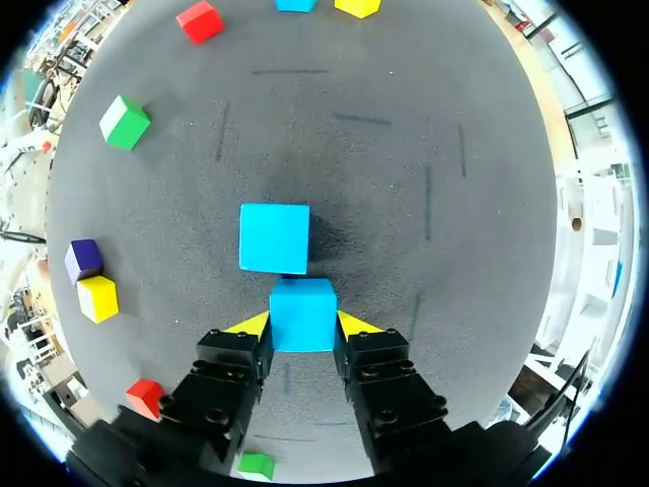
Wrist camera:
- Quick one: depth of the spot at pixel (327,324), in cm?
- Close to 8.8 cm.
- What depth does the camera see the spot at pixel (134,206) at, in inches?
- The depth is 4.7 in.
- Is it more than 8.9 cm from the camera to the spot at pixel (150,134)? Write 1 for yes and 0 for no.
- 1
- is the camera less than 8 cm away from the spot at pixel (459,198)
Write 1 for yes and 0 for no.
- 0
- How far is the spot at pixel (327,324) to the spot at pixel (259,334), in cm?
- Roughly 3.0 cm in a straight line.
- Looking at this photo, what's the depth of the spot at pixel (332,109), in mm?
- 113 mm or so.
